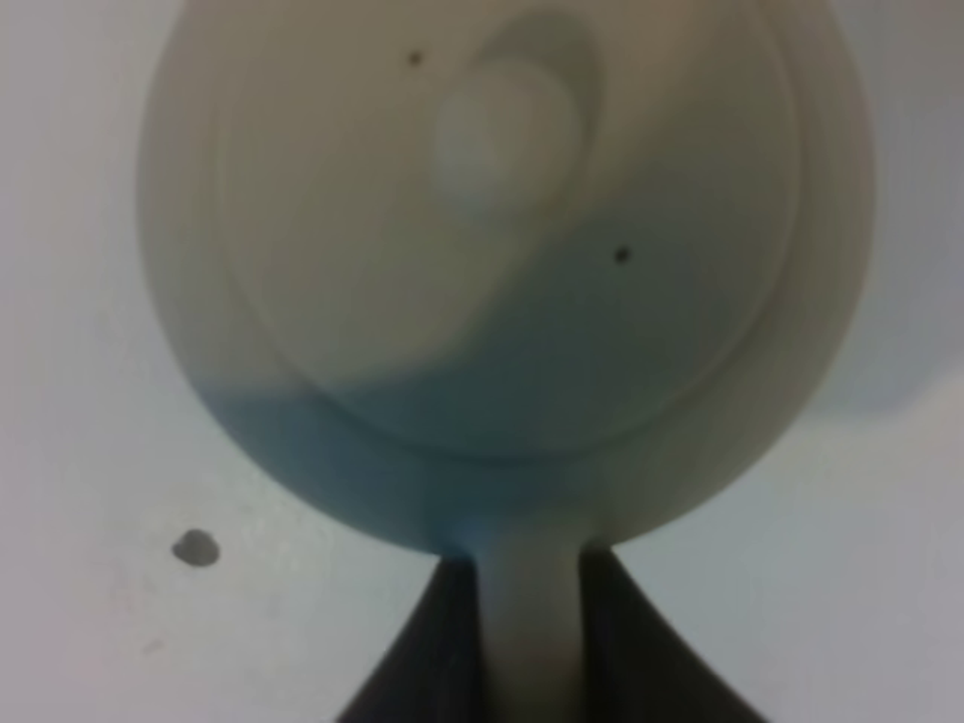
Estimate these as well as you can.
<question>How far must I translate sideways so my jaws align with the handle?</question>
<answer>right: 0.2 cm</answer>
